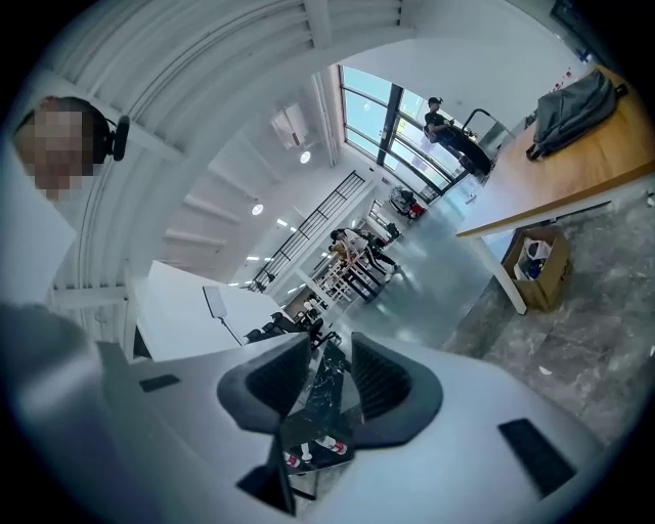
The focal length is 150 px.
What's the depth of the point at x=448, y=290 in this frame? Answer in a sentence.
From the lens, the point at x=448, y=290 is about 1.24 m away.
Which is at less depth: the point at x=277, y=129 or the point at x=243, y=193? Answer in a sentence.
From the camera's viewpoint, the closer of the point at x=277, y=129 and the point at x=243, y=193 is the point at x=277, y=129.
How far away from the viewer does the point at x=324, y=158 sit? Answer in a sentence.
Seen from the camera, the point at x=324, y=158 lies at a depth of 7.34 m.
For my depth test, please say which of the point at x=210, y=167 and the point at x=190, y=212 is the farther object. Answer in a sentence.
Comparing the point at x=210, y=167 with the point at x=190, y=212, the object at greater depth is the point at x=190, y=212.
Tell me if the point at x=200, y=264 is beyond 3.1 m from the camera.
yes
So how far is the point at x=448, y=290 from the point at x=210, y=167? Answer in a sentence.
From the point at x=448, y=290 to the point at x=210, y=167 it is 7.15 m.
